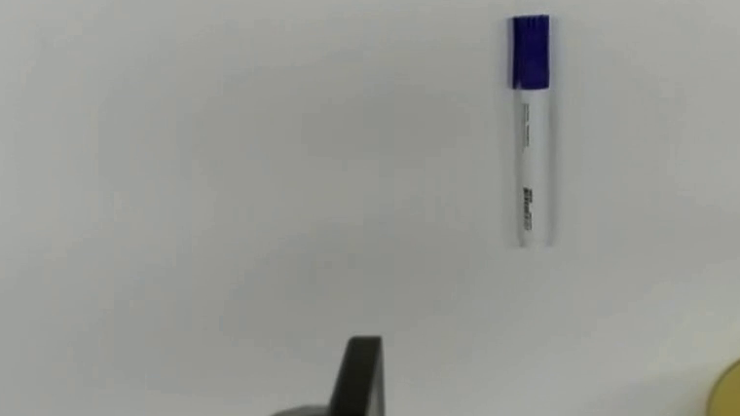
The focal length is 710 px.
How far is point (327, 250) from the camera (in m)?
0.424
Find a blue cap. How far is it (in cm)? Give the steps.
Pixel: (530, 26)
Edges: (530, 16), (530, 89)
Apparent span = 89 - 16 = 73 px
Real span ≈ 3.7 cm
Distance = focal length * real span / apparent span = 710 * 3.7 / 73 = 36.0 cm
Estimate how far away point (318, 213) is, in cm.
41.4
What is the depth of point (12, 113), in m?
0.377
